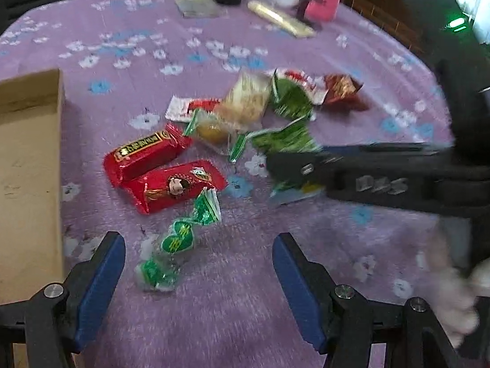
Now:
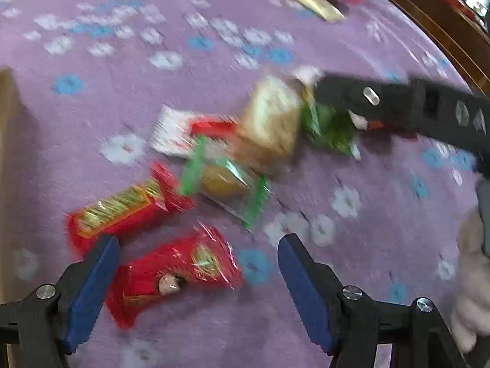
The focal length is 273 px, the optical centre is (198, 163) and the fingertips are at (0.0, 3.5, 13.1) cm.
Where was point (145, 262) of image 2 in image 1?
[161, 172]
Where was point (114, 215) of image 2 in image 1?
[140, 149]
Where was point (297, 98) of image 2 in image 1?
[267, 86]
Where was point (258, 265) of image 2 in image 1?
[241, 184]
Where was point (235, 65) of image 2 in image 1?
[222, 70]
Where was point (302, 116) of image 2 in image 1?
[269, 95]
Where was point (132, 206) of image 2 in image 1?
[152, 143]
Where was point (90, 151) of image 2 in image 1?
[120, 124]
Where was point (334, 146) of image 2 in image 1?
[295, 115]
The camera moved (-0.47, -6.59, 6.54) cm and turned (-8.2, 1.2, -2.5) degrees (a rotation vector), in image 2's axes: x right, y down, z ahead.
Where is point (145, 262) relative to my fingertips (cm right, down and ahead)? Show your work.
In image 1: (161, 172)
Lens distortion: small
Corrected for the turn = (161, 172) rotated by (8.2, -1.2, 2.5) degrees = (155, 131)
Shift in y = 131 - 262 = -131 px
Pixels from centre = 131 - 163 = -32 px
Depth = (focal length * move down - pixels from centre * move ahead) / shift = (273 * (-6.59) - (-32) * 6.54) / (-131) = (-1799.07 - (-209.28)) / (-131) = -1589.79 / (-131) = 12.1 cm
Right of the camera: about -2.5 cm
Down from the camera: about 4.6 cm
From the fingertips = (right, down, depth) - fingertips = (-2.5, 4.6, 12.1) - (0.0, 3.5, 13.1) = (-2.5, 1.1, -1.0) cm
Between the fingers? maybe
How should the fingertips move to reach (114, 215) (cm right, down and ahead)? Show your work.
In image 1: (140, 149)
Lens distortion: small
Corrected for the turn = (140, 149) rotated by (8.2, -1.2, 2.5) degrees = (134, 106)
Shift in y = 106 - 215 = -109 px
Pixels from centre = 106 - 163 = -57 px
Depth = (focal length * move down - pixels from centre * move ahead) / shift = (273 * (-6.59) - (-57) * 6.54) / (-109) = (-1799.07 - (-372.78)) / (-109) = -1426.29 / (-109) = 13.1 cm
Right of the camera: about -4.2 cm
Down from the camera: about 2.6 cm
From the fingertips = (right, down, depth) - fingertips = (-4.2, 2.6, 13.1) - (0.0, 3.5, 13.1) = (-4.2, -0.9, 0.0) cm
Between the fingers? maybe
